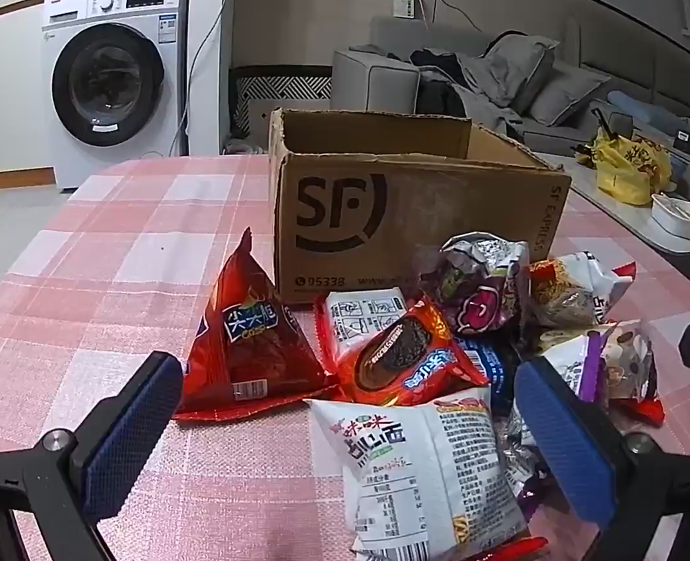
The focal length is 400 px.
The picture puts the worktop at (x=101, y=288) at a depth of 0.3 m.
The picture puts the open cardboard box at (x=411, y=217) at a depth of 0.3 m.
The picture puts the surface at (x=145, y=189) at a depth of 0.5 m.
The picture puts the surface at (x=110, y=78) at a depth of 1.6 m.
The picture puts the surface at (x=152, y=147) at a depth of 1.8 m.
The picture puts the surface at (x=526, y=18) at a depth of 2.0 m.
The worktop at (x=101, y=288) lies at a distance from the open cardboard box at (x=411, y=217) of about 0.3 m.
